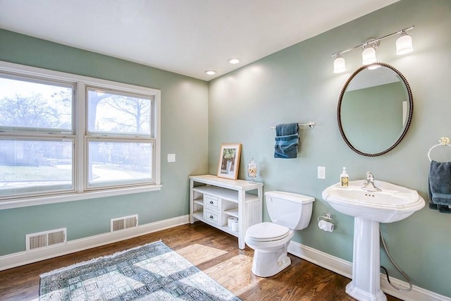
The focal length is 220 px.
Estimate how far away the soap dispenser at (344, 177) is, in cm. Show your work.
Opposite edges: (344, 166), (344, 186)
Actual size ≈ 18.2 cm
Size in the image = 186 − 166 = 20 px
Distance = focal length × actual size ÷ size in the image = 220 × 18.2 ÷ 20 = 200.2 cm
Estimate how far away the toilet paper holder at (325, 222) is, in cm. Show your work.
Opposite edges: (326, 212), (326, 231)
Actual size ≈ 19.2 cm
Size in the image = 231 − 212 = 19 px
Distance = focal length × actual size ÷ size in the image = 220 × 19.2 ÷ 19 = 222.3 cm
